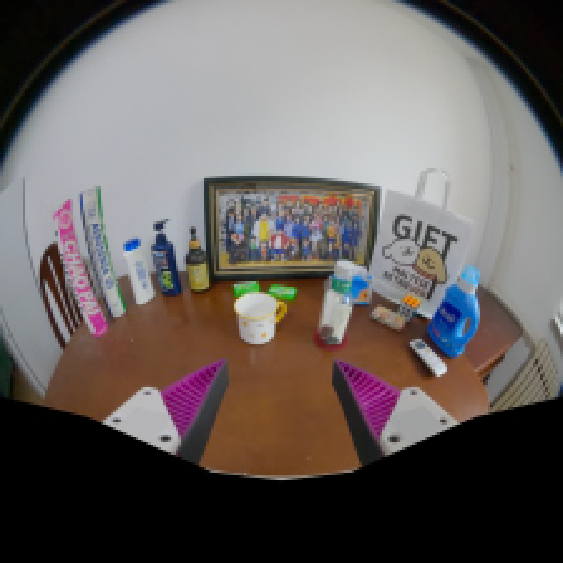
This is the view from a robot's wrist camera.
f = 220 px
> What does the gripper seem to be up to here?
It appears to be open and poised over a table of household items, perhaps about to pick one up, though it isn't holding anything yet.
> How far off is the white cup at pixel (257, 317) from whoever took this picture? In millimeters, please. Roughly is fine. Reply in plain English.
Roughly 455 millimeters from the viewpoint.
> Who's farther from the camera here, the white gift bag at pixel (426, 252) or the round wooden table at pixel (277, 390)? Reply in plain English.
Probably the white gift bag.
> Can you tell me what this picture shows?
It shows an open two-jawed gripper facing a wooden table set with a mug, various bottles, a framed group photo and a paper bag.
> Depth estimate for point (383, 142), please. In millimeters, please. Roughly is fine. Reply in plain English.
Somewhere near 642 millimeters.
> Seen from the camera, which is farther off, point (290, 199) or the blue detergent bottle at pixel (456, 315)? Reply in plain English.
Point (290, 199).
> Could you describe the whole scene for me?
A brown wooden table stands in front of a plain white wall, seen through a wide fisheye lens with two gripper jaws in the foreground. Along the back are tall pink and white-and-green boxes, several bottles, a framed group photo and a white bag with cartoon dogs on it. Nearer the front are a white mug with a yellow handle, a clear container, a blue jug-like bottle and a pale remote control.
